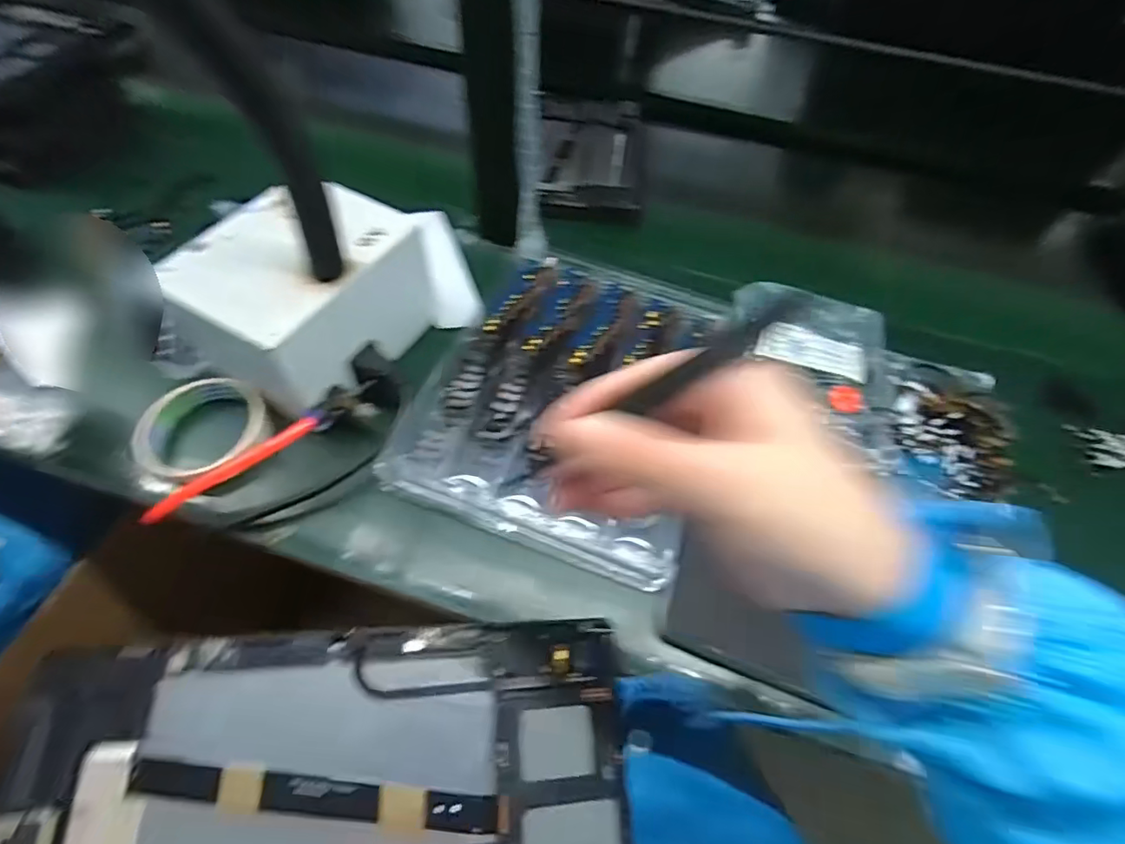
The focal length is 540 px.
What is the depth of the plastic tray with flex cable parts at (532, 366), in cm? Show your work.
Edges: (378, 458), (674, 574)
Physical size: about 26.0 cm
Size in the image = sqrt((674 - 378)^2 + (574 - 458)^2) = 318 px
Distance from the camera = focal length * physical size / size in the image = 540 * 26.0 / 318 = 44.2 cm
